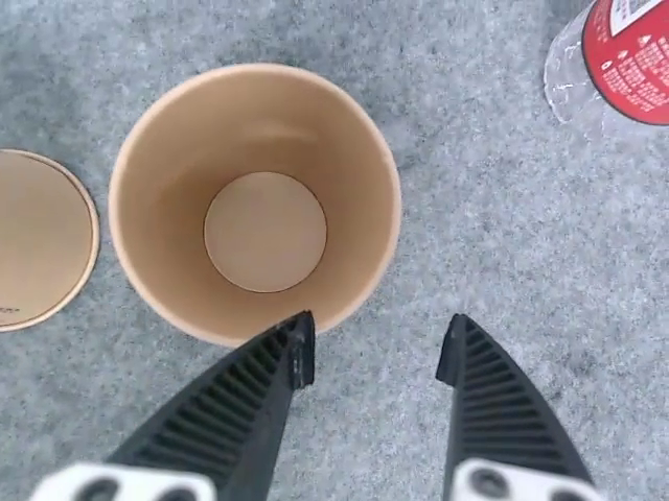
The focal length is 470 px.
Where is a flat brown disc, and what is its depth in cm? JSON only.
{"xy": [37, 239], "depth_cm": 19.3}
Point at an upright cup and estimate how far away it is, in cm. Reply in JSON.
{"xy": [257, 204], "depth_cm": 20.1}
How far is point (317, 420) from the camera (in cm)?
20.4
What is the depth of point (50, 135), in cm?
19.5
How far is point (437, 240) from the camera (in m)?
0.208
